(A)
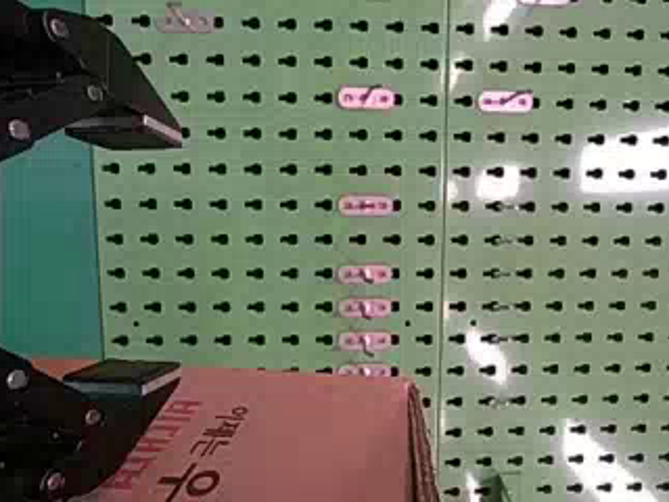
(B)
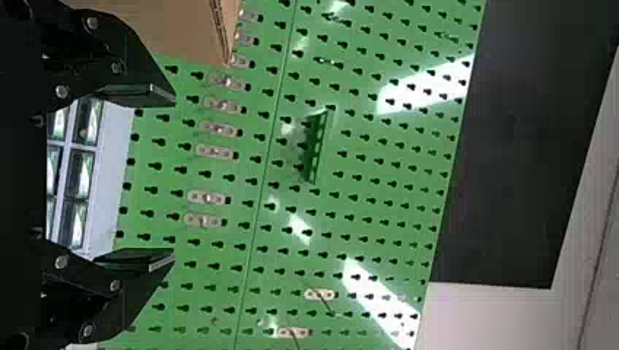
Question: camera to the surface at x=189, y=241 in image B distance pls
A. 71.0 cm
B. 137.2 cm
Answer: A

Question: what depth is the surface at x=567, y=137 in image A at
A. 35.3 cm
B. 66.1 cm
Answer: B

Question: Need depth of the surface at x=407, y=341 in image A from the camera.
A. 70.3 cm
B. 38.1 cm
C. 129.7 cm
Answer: A

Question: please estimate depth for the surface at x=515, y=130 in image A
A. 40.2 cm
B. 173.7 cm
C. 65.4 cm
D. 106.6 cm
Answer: C

